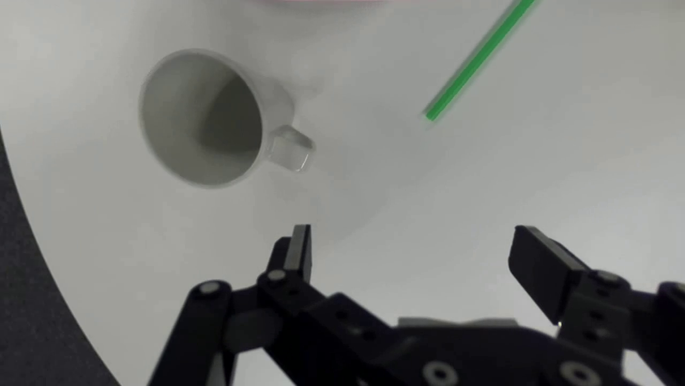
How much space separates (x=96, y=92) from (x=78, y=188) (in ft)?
0.354

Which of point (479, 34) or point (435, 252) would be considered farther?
point (435, 252)

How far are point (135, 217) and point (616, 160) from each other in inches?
17.79

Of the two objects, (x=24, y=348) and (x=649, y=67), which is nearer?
(x=649, y=67)

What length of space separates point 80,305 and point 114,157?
0.652 ft

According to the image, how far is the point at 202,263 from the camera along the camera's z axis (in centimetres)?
39.2

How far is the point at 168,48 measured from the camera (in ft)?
1.088

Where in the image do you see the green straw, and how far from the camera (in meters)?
[479, 59], 0.289 meters

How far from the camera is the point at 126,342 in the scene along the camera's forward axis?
44.4 cm

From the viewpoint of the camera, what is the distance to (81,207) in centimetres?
39.8

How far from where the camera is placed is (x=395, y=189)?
0.332 meters

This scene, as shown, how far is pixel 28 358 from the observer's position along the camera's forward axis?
1577 millimetres

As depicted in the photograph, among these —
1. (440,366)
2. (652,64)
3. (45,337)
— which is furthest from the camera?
(45,337)

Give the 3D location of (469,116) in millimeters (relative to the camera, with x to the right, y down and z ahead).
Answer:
(109, -63, 303)

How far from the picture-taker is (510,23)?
278 millimetres

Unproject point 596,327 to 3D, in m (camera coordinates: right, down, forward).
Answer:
(0.061, 0.032, 0.086)

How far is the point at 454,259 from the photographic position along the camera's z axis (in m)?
0.343

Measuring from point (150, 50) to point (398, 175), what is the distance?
0.253 m
